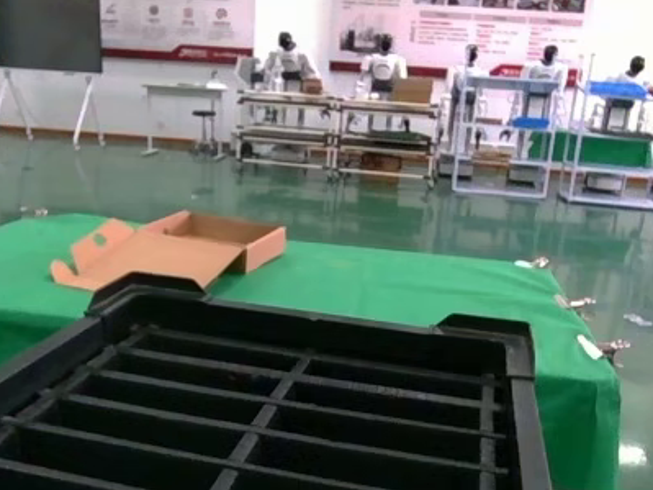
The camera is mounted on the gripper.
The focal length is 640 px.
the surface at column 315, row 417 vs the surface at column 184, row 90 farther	The surface at column 184, row 90.
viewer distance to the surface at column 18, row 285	1.04 m.
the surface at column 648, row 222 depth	4.75 m.
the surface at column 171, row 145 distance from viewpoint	6.26 m.
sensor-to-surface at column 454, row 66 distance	5.75 m.
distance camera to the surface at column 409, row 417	0.42 m.
